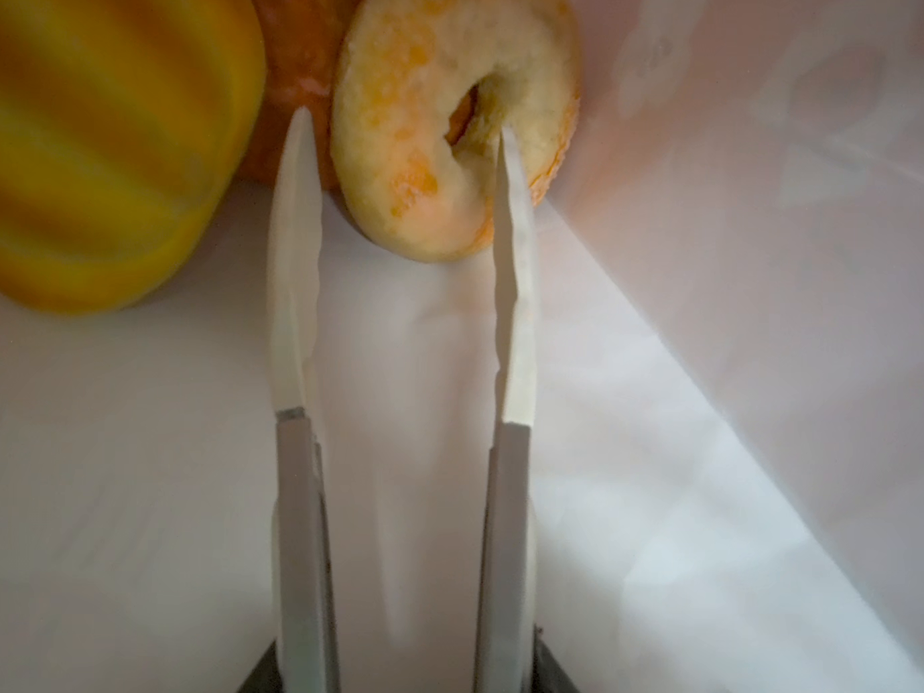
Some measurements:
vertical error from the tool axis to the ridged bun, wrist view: 90 millimetres up
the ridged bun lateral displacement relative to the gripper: 68 millimetres to the left
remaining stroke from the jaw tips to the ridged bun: 44 millimetres
